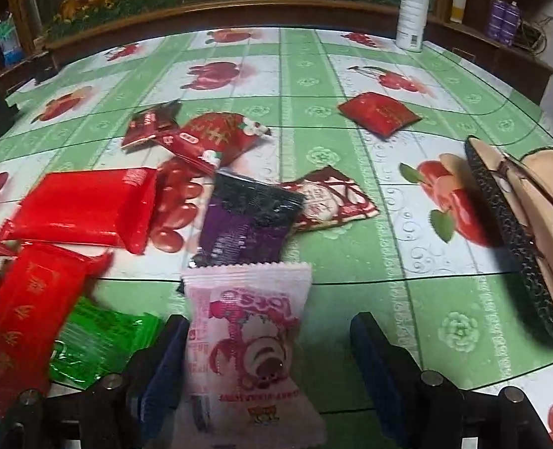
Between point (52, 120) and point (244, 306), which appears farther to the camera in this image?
point (52, 120)

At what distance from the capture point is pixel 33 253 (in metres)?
0.12

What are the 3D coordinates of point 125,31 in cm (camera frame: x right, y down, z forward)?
(-57.8, -76.4, 91.6)

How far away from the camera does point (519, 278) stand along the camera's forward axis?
0.13 metres

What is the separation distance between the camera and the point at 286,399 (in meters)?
0.09

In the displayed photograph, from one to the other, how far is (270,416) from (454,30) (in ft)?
4.53

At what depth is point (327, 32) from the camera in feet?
1.46

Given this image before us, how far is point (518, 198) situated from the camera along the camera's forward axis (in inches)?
6.53

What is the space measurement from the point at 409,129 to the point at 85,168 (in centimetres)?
26.0

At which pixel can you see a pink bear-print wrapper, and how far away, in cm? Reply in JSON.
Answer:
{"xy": [246, 346], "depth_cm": 9.5}

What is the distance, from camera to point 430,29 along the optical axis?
37.24 inches

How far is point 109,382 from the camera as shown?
67 millimetres

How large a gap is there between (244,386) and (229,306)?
0.03m

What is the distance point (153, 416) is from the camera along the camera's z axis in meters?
0.07

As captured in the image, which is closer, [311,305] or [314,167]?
[311,305]

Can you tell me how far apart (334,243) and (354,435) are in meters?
0.09

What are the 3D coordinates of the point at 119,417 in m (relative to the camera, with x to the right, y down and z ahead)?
(-0.039, 0.048, 0.058)

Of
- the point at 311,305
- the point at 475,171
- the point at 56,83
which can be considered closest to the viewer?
the point at 311,305
